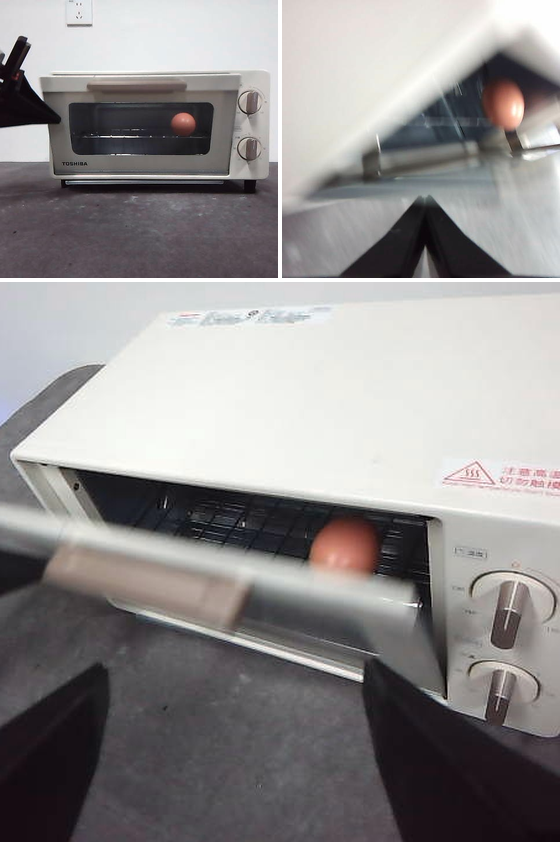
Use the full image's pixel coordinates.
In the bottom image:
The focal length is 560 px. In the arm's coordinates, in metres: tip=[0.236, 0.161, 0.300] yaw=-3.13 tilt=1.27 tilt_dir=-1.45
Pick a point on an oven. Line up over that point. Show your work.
Oven: pixel (349, 389)
Spot straight below the gripper: (313, 826)
Error right in the image: about 0.051 m
Error up in the image: about 0.239 m
Image right, in the arm's axes = (cos(yaw), sin(yaw)) = (cos(-3.13), sin(-3.13)) = (-1.000, -0.012)
Image up, in the arm's axes = (-sin(yaw), cos(yaw)) = (0.012, -1.000)
Move = error right * image right + error up * image up = 0.051 * (-1.000, -0.012) + 0.239 * (0.012, -1.000) = (-0.048, -0.240) m
Target = tip + move = (0.236, 0.161) + (-0.048, -0.240) = (0.188, -0.079) m
Length of the move = sqrt((-0.048)^2 + (-0.240)^2) = 0.245 m
Lined up already (within 0.02 m)? 0.245 >= 0.02, so no
